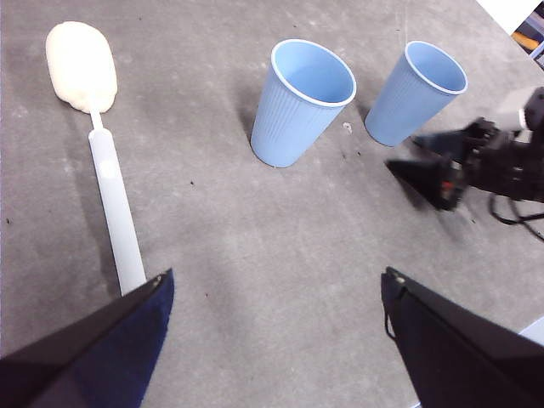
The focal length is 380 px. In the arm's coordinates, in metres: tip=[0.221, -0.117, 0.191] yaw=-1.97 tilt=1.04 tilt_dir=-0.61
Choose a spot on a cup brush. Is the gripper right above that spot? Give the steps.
Cup brush: at (106, 171)
Going straight down, the gripper lands at: (191, 390)
Offset right in the image ≈ -0.094 m
Offset up in the image ≈ 0.151 m
Image right, in the arm's axes = (cos(yaw), sin(yaw)) = (cos(-1.97), sin(-1.97)) = (-0.389, -0.921)
Image up, in the arm's axes = (-sin(yaw), cos(yaw)) = (0.921, -0.389)
Move = offset right × image right + offset up × image up = -0.094 × (-0.389, -0.921) + 0.151 × (0.921, -0.389) = (0.176, 0.028) m
Goal = tip + move = (0.221, -0.117) + (0.176, 0.028) = (0.397, -0.089) m
Distance to move = √(0.176² + 0.028²) = 0.178 m
Lined up (within 0.02 m)? 0.178 ≥ 0.02, so no
